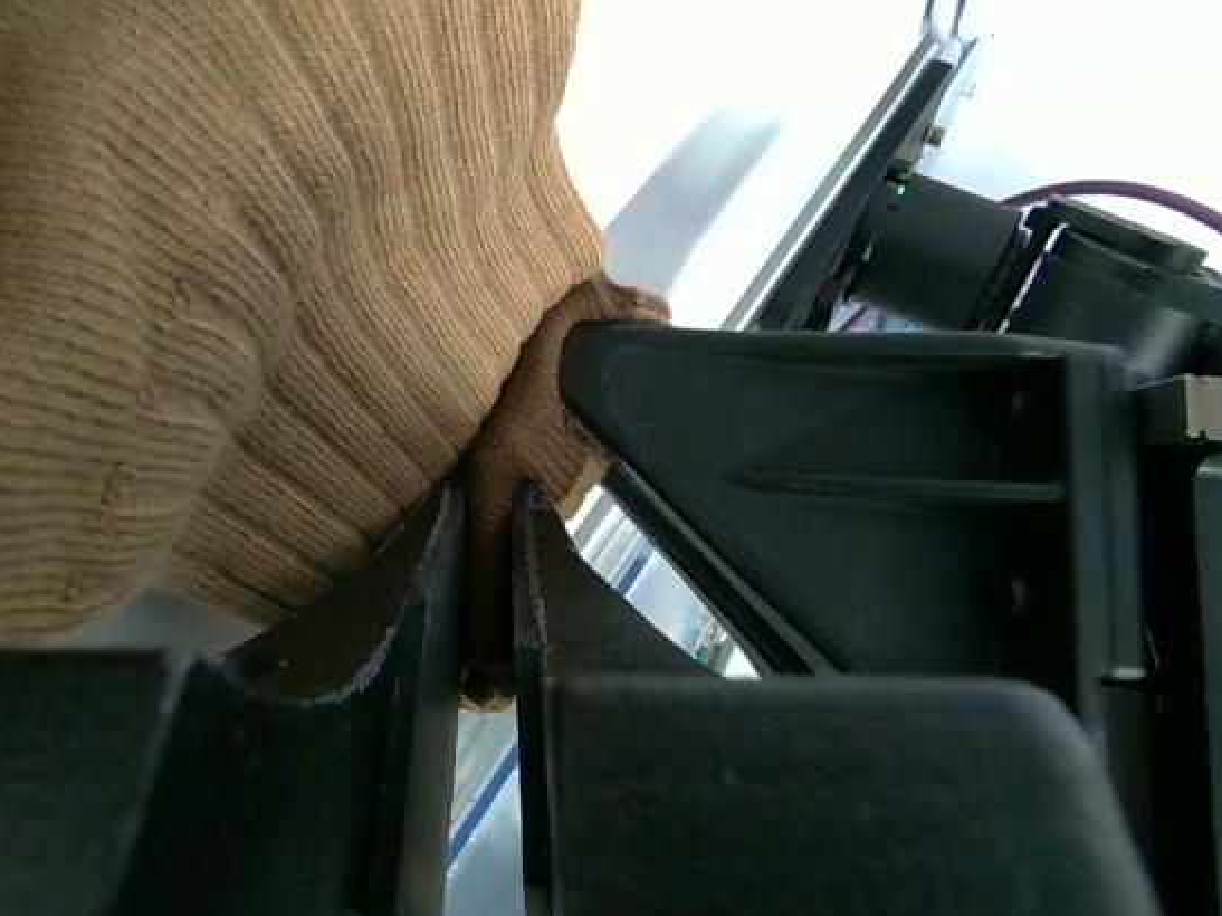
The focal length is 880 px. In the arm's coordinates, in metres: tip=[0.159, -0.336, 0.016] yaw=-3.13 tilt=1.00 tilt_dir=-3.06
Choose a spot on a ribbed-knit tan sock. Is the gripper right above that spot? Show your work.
Ribbed-knit tan sock: at (199, 217)
Going straight down, the gripper lands at: (449, 477)
Gap right in the image: about -0.032 m
Gap up in the image: about 0.074 m
Image right, in the arm's axes = (cos(yaw), sin(yaw)) = (cos(-3.13), sin(-3.13)) = (-1.000, -0.012)
Image up, in the arm's axes = (-sin(yaw), cos(yaw)) = (0.012, -1.000)
Move = gap right * image right + gap up * image up = -0.032 * (-1.000, -0.012) + 0.074 * (0.012, -1.000) = (0.033, -0.074) m
Goal = tip + move = (0.159, -0.336) + (0.033, -0.074) = (0.192, -0.410) m
Distance to move = sqrt(0.033^2 + (-0.074)^2) = 0.081 m
Lined up (within 0.02 m)? 0.081 >= 0.02, so no
